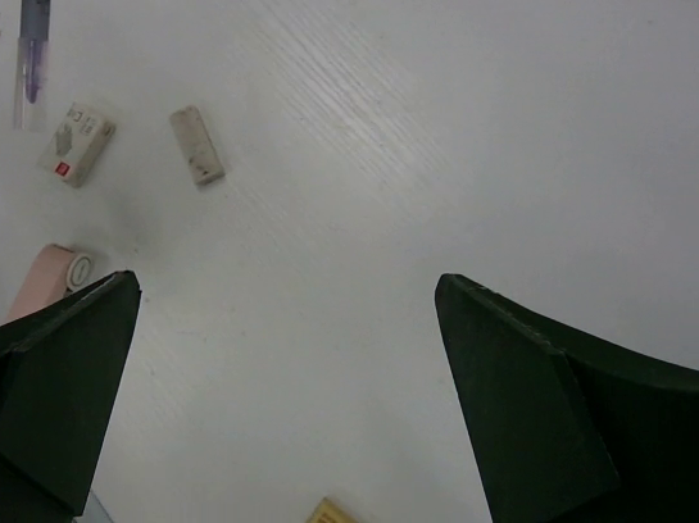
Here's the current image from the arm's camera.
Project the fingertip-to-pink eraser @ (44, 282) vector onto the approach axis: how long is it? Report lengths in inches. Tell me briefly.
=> 3.7 inches in the pointing direction.
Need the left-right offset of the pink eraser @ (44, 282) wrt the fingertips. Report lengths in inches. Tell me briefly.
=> Approximately 6.1 inches to the left.
